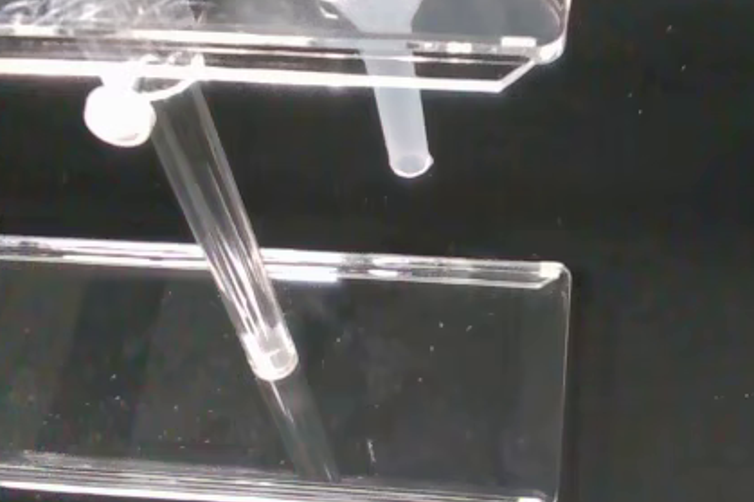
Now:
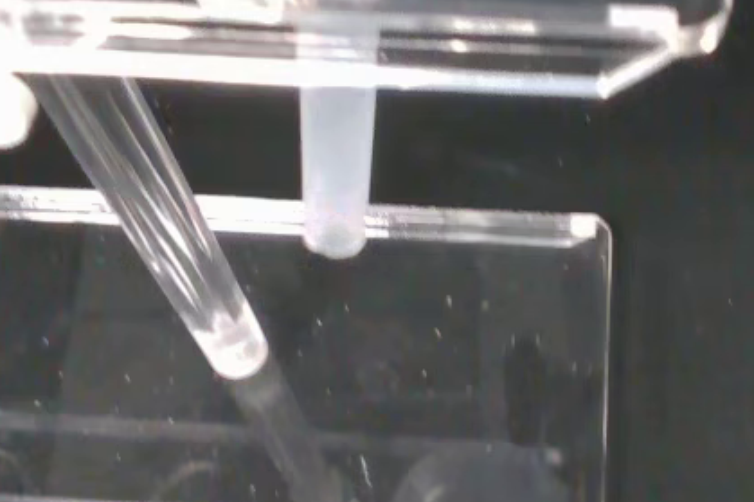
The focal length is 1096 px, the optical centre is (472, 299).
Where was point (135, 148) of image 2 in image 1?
[210, 178]
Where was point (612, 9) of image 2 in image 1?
[504, 38]
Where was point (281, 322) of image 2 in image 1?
[311, 341]
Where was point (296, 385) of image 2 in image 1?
[316, 387]
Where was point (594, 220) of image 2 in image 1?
[559, 266]
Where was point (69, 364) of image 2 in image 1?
[141, 370]
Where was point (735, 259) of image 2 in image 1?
[671, 300]
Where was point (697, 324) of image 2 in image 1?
[639, 348]
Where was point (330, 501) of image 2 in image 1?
[341, 474]
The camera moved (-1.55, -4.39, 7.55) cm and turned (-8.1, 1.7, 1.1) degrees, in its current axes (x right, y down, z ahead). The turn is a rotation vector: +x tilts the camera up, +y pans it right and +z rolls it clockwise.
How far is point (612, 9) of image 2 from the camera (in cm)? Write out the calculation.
Match in image 1: (504, 38)
Lens distortion: small
Without the rotation = (504, 38) rotated by (8.1, -1.7, -1.1) degrees = (465, -133)
Shift in x = 465 - 612 = -147 px
Pixels from centre = 465 - 472 = -7 px
Depth = (focal length * move right - pixels from centre * move ahead) / shift = (1096 * (-1.55) - (-7) * 7.55) / (-147) = (-1698.8 - (-52.85)) / (-147) = -1645.95 / (-147) = 11.2 cm
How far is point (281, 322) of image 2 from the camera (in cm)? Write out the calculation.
Match in image 1: (311, 341)
Lens distortion: small
Without the rotation = (311, 341) rotated by (8.1, -1.7, -1.1) degrees = (276, 189)
Shift in y = 189 - 322 = -133 px
Pixels from centre = 189 - 299 = -110 px
Depth = (focal length * move down - pixels from centre * move ahead) / shift = (1096 * (-4.39) - (-110) * 7.55) / (-133) = (-4811.44 - (-830.5)) / (-133) = -3980.94 / (-133) = 29.9 cm
